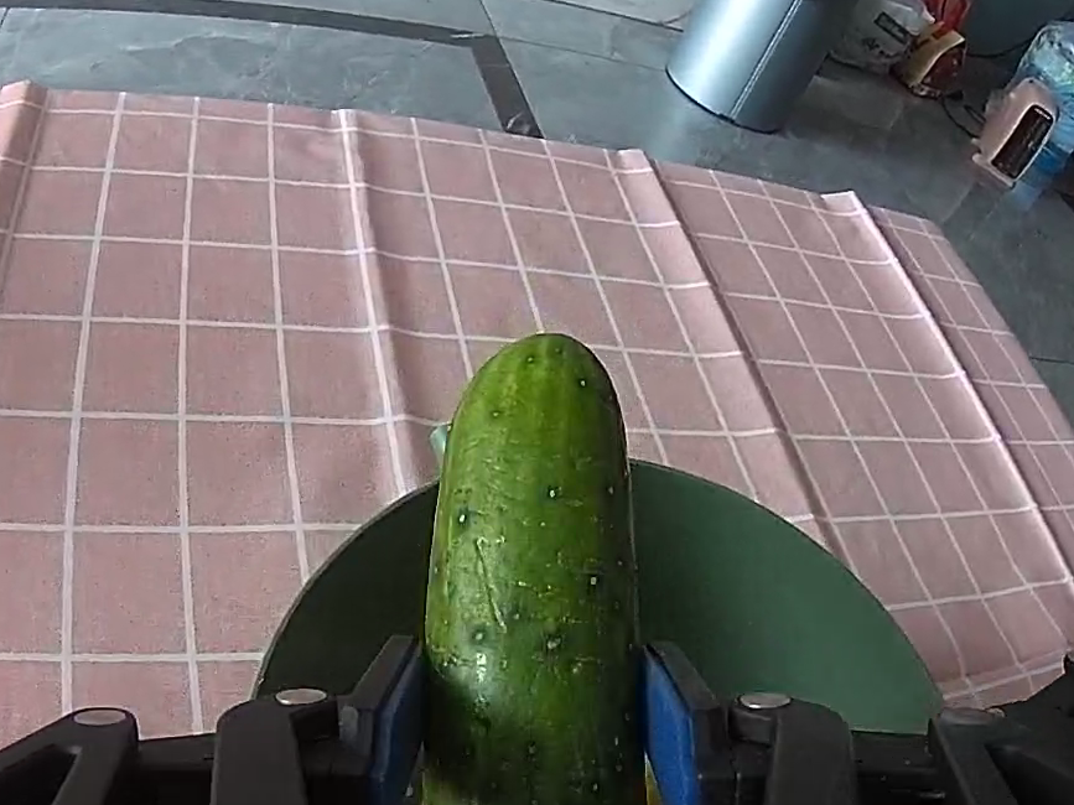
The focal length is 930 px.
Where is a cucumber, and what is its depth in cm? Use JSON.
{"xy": [533, 773], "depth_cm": 12.7}
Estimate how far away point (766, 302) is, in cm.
47.8
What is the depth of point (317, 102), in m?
1.150
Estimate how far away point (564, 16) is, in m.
1.573
